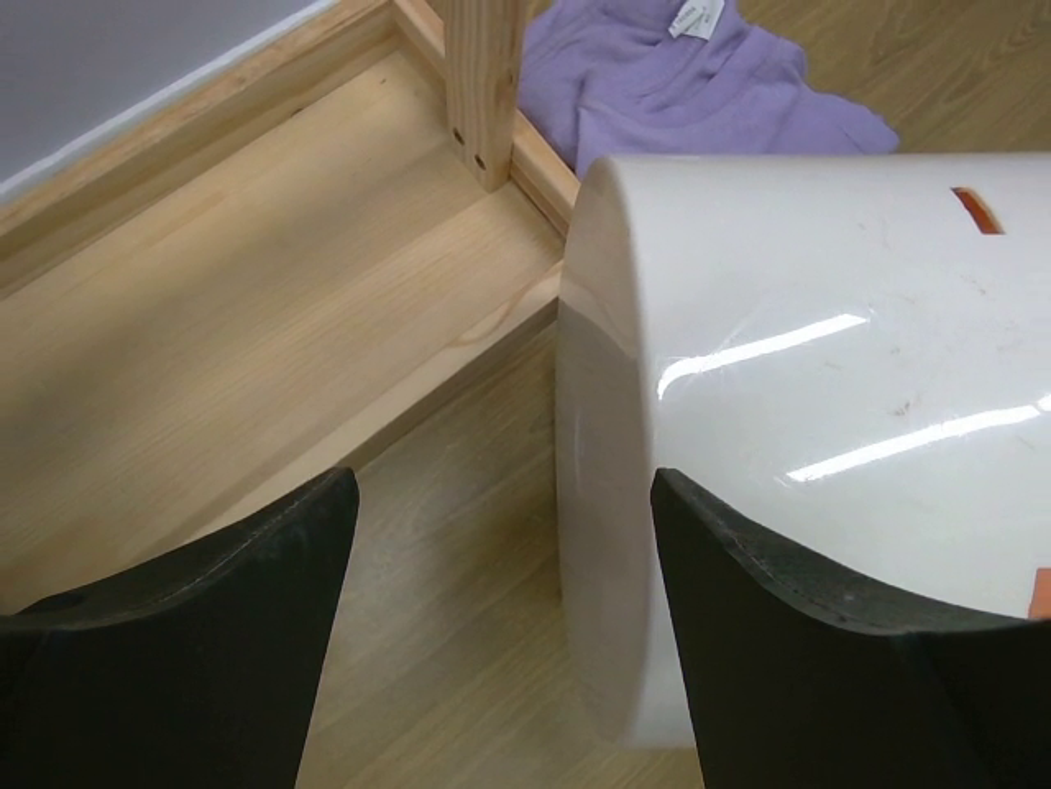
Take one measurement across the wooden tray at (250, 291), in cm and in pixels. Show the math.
Real size ~ 24.0 cm
Edges: (149, 121), (358, 462)
Apparent size = sqrt((358 - 149)**2 + (462 - 121)**2) = 400 px
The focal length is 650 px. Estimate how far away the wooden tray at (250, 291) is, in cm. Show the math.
Distance from the camera = focal length * real size / apparent size = 650 * 24.0 / 400 = 39.0 cm
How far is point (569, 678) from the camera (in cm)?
38.7
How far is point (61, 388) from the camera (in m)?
0.390
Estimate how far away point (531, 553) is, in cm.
39.9
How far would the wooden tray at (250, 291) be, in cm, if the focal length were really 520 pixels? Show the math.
Distance from the camera = focal length * real size / apparent size = 520 * 24.0 / 400 = 31.2 cm
